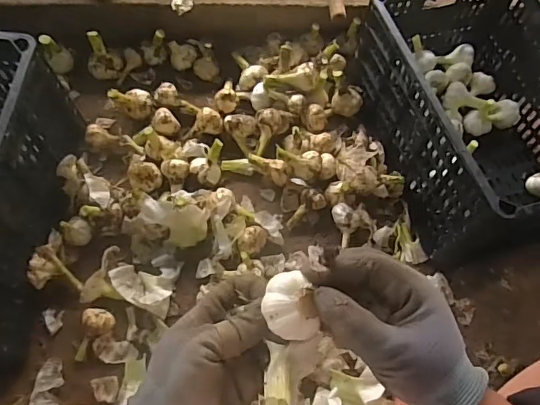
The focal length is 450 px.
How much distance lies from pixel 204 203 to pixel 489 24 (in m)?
0.67

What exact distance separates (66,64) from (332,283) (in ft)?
2.78

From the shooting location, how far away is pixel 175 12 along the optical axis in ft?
2.92

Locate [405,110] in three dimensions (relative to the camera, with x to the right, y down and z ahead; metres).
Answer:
(0.230, -0.155, 0.756)

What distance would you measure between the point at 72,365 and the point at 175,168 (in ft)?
1.16

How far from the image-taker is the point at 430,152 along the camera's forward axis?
715 millimetres

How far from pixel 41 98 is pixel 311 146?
455 millimetres

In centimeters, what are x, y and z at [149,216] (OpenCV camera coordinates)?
(-19.6, 2.3, 75.2)

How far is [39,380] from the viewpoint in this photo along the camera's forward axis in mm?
686

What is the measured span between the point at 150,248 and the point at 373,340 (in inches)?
22.45

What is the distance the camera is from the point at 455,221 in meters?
0.68

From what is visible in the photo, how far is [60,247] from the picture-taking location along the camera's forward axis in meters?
0.77

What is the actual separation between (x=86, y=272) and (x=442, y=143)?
0.62 m

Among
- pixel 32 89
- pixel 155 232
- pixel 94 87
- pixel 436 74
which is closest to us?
pixel 32 89

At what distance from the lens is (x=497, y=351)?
0.73 metres

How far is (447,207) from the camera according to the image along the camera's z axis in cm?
70.3

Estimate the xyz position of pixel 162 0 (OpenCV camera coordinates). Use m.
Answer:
(-0.207, -0.395, 0.896)

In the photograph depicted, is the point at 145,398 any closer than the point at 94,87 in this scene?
Yes

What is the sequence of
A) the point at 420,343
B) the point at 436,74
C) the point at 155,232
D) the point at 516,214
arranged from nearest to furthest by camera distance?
the point at 420,343 < the point at 516,214 < the point at 155,232 < the point at 436,74

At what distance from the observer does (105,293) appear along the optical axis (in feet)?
2.41

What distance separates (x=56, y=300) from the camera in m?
0.74

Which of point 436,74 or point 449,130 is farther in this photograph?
point 436,74

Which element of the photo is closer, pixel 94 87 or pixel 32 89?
pixel 32 89
